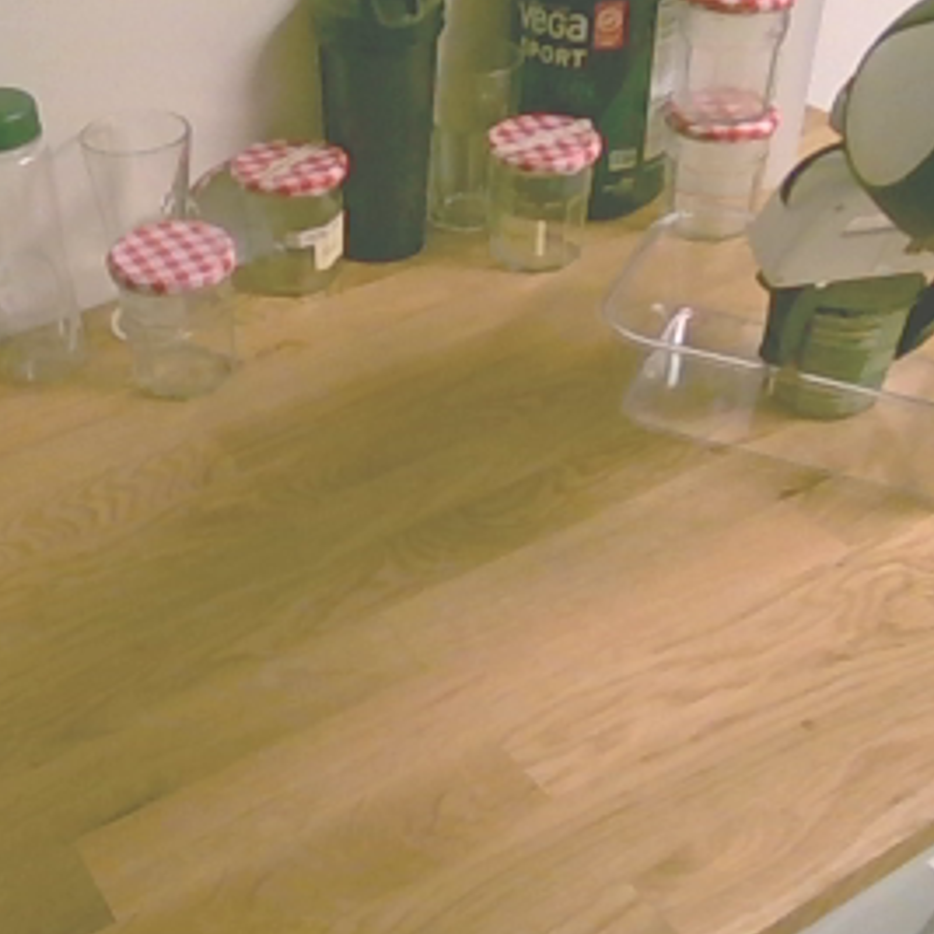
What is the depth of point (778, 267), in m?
0.731
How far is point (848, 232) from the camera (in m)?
0.719
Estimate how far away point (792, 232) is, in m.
0.712
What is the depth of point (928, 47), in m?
0.539
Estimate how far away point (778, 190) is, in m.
0.721
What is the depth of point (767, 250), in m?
0.731
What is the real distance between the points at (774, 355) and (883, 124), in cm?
29.0
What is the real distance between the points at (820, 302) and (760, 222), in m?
0.076
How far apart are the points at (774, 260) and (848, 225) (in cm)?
4.0
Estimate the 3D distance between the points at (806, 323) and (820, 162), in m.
0.132
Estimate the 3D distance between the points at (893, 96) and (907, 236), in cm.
6.1
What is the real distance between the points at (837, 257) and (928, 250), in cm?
5.5
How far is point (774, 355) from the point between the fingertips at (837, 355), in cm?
5.1
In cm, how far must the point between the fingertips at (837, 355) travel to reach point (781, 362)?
5.3
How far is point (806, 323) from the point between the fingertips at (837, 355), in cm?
7.2
